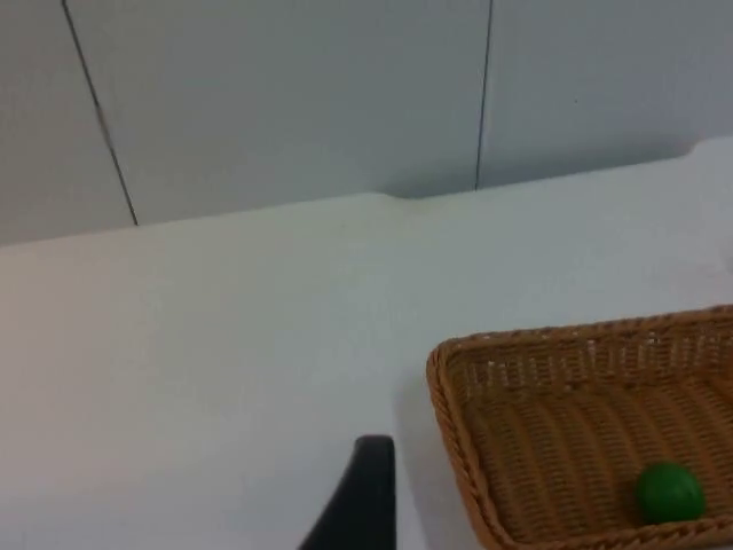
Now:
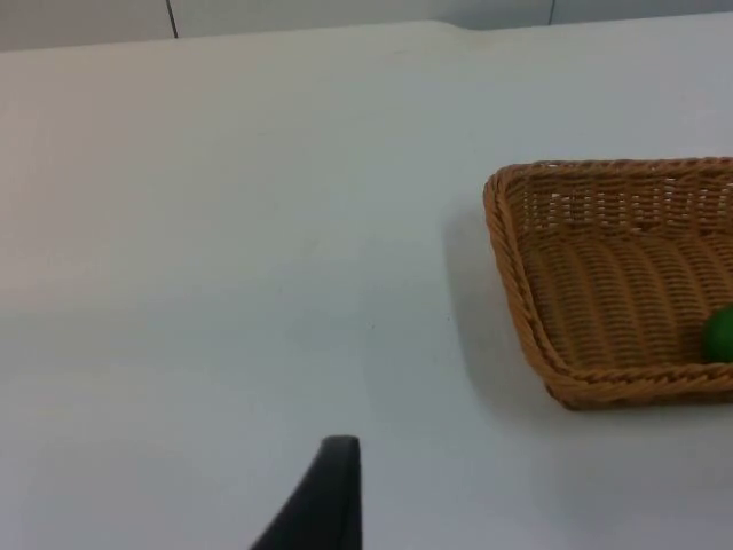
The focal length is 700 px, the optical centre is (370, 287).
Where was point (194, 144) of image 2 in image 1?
[154, 330]
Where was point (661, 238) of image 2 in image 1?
[592, 394]
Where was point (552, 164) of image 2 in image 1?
[486, 335]
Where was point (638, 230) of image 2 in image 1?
[570, 389]
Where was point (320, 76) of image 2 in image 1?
[271, 253]
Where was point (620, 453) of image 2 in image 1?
out of view
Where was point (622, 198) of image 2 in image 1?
[551, 362]
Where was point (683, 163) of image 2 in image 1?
[600, 326]
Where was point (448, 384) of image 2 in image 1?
out of view
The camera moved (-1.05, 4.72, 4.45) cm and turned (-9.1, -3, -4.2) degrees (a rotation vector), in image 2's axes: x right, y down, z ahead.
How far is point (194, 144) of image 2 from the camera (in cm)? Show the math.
Same point in image 1: (154, 330)
Lens distortion: small
With the camera's turn undone = (154, 330) rotated by (9.1, 3, 4.2) degrees = (194, 204)
Disparity in y = 204 - 144 = 60 px
Pixels from centre = 204 - 287 = -83 px
Depth = (focal length · move down - pixels from centre · move ahead) / disparity = (700 · 4.72 - (-83) · 4.45) / 60 = (3304 - (-369.35)) / 60 = 3673.35 / 60 = 61.2 cm
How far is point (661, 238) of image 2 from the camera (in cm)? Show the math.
Same point in image 1: (592, 394)
Lens distortion: small
With the camera's turn undone = (592, 394) rotated by (9.1, 3, 4.2) degrees = (625, 300)
Disparity in y = 300 - 238 = 62 px
Pixels from centre = 300 - 287 = 13 px
Depth = (focal length · move down - pixels from centre · move ahead) / disparity = (700 · 4.72 - 13 · 4.45) / 62 = (3304 - 57.85) / 62 = 3246.15 / 62 = 52.4 cm
